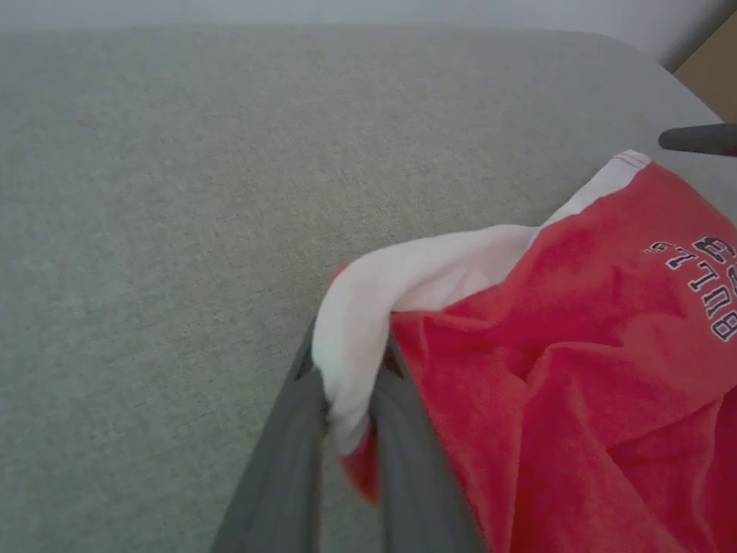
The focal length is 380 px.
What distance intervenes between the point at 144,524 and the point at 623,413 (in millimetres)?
165

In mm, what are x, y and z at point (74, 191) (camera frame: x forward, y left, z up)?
(153, 123, 35)

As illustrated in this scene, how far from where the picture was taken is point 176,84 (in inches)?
7.98

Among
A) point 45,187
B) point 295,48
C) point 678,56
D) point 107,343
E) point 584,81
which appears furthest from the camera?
point 678,56

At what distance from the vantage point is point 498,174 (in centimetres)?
22.6

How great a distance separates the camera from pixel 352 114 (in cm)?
22.3

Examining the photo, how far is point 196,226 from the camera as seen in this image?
0.519 ft

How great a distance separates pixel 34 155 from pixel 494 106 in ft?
0.888

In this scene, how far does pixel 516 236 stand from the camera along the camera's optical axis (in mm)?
170

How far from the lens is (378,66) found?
0.863 ft

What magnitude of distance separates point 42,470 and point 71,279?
0.063 metres

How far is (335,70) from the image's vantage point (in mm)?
247

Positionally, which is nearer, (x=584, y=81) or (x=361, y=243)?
(x=361, y=243)

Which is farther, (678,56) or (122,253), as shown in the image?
(678,56)

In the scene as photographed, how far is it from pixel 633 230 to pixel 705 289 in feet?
0.134

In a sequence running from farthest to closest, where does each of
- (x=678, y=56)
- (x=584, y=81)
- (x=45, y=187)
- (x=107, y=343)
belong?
1. (x=678, y=56)
2. (x=584, y=81)
3. (x=45, y=187)
4. (x=107, y=343)

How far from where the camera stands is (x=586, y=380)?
5.64 inches

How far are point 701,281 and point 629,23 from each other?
756 millimetres

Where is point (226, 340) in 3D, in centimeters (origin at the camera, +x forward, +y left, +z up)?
(13.7, 5.1, -2.3)

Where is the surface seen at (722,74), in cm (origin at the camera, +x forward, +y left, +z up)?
(80.3, -79.1, 45.0)

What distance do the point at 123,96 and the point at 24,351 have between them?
0.138 meters

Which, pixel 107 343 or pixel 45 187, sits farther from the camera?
pixel 45 187

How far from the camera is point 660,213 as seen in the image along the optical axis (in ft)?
0.659
